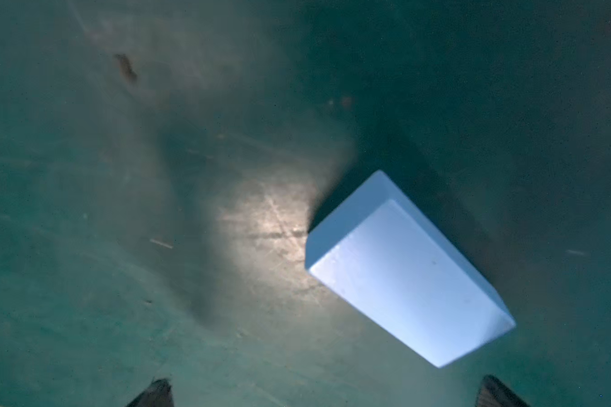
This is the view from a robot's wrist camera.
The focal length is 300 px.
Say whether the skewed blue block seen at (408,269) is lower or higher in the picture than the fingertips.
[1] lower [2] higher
2
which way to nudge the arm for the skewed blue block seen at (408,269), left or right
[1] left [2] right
2
